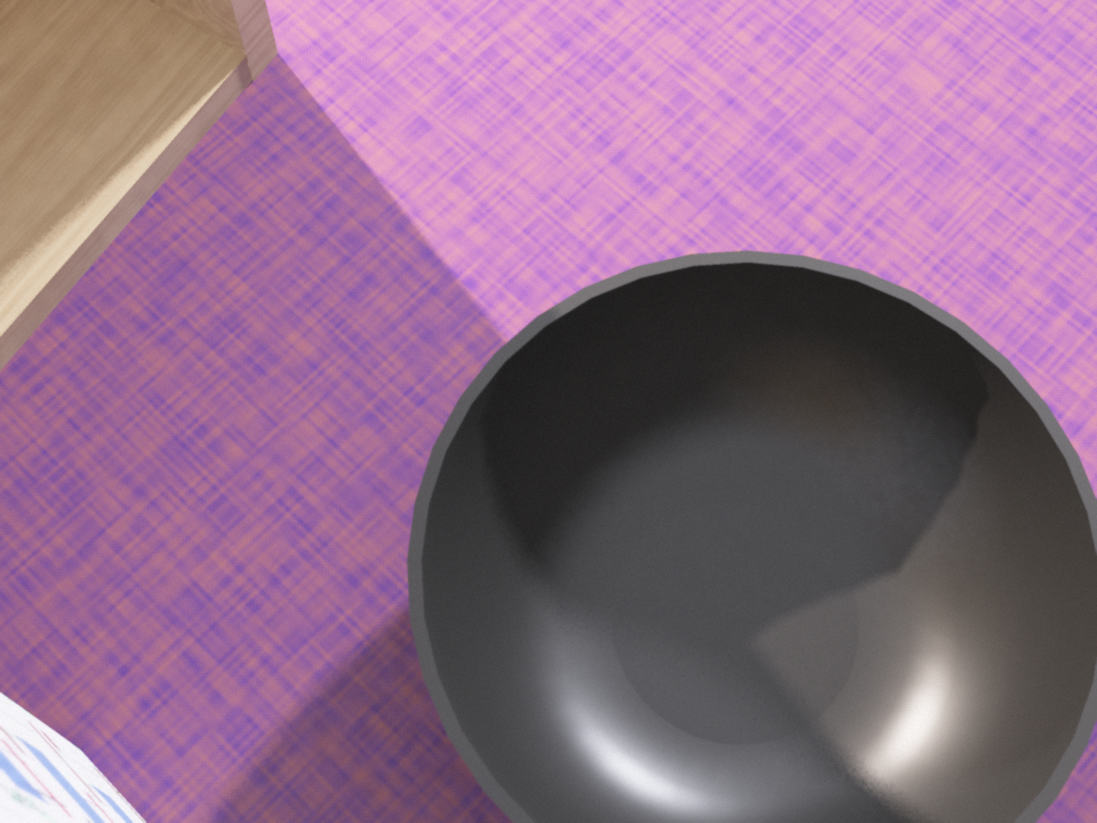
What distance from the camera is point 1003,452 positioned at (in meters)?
0.36

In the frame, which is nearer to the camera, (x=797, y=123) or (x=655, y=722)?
(x=655, y=722)

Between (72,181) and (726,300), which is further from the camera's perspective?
(72,181)

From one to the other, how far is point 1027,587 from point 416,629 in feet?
0.45

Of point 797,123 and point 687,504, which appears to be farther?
point 797,123

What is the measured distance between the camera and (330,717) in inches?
14.47

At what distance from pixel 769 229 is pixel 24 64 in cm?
20.0

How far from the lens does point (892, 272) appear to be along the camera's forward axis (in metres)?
0.41

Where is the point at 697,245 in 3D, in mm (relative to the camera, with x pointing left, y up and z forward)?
(-39, 43, 415)

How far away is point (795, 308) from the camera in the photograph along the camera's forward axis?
37.0cm

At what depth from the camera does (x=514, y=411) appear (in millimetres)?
362

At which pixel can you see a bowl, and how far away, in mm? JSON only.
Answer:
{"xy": [757, 559], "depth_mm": 379}

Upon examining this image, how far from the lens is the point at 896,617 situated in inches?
14.68

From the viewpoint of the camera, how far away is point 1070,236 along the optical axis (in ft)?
1.37

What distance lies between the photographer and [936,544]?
373 mm

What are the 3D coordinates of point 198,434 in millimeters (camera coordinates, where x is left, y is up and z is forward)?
(86, -6, 394)

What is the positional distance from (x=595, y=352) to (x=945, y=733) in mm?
115

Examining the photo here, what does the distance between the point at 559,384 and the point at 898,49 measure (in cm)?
14.9
